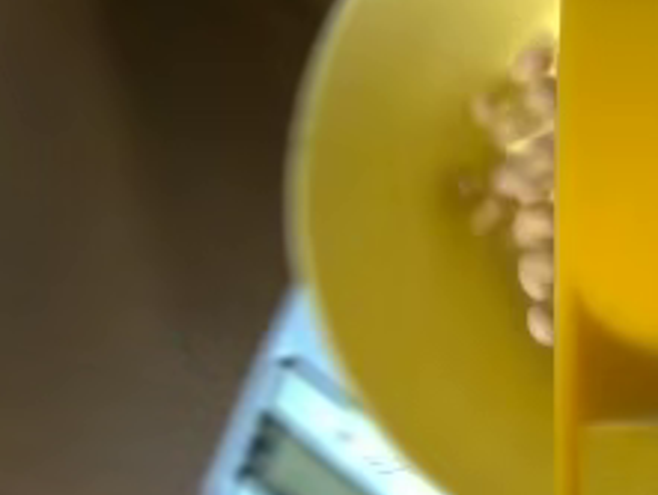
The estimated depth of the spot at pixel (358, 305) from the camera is 18.1 cm.
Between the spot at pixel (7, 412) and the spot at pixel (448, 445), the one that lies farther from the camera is the spot at pixel (7, 412).
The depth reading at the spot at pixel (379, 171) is 18.7 cm.
